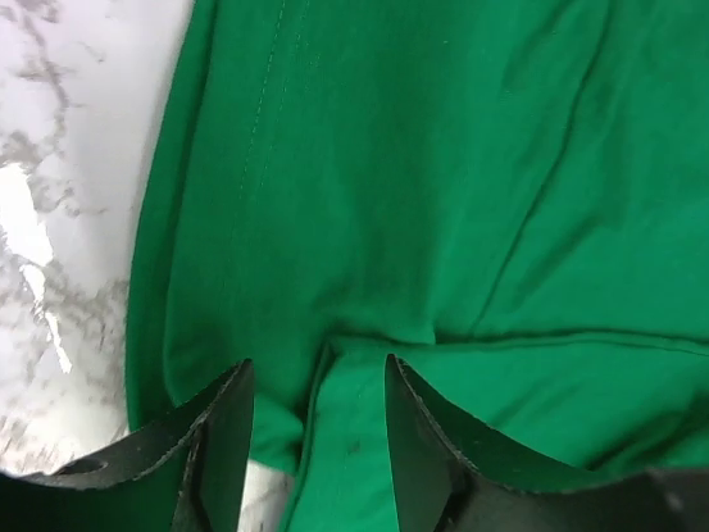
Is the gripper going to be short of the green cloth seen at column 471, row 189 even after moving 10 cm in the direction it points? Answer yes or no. No
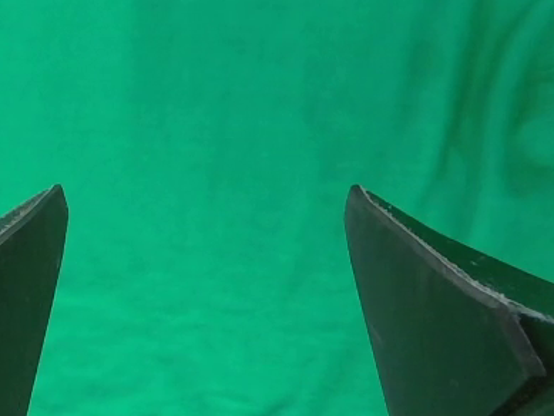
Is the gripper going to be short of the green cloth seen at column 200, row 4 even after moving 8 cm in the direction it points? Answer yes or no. Yes
